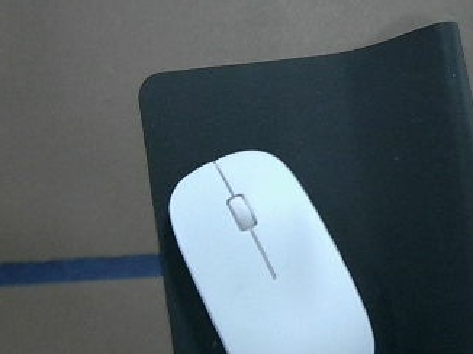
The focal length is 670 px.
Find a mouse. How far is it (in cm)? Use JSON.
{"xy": [269, 273], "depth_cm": 27.4}
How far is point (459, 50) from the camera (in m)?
0.32
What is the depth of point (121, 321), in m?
0.28
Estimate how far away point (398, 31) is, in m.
0.34
